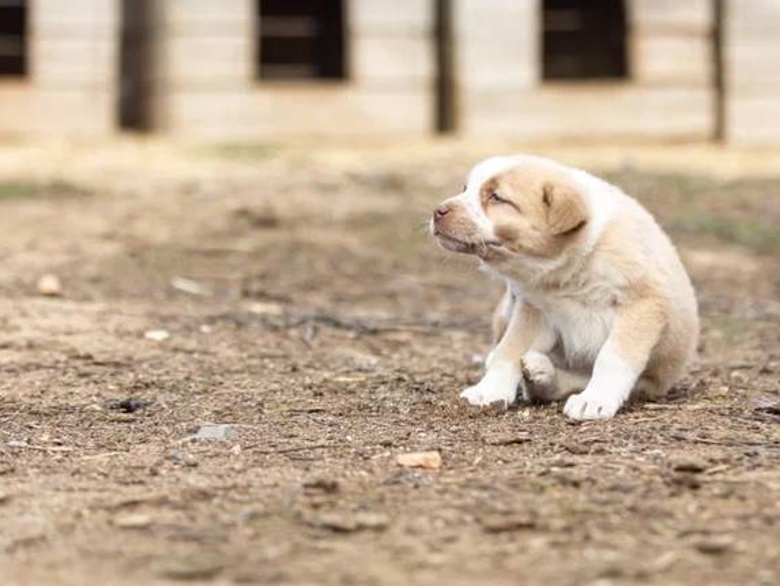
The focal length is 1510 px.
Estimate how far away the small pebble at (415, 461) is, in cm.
385.8
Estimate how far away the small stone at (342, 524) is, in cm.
331.8
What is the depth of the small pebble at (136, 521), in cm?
336.3
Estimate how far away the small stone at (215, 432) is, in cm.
433.6
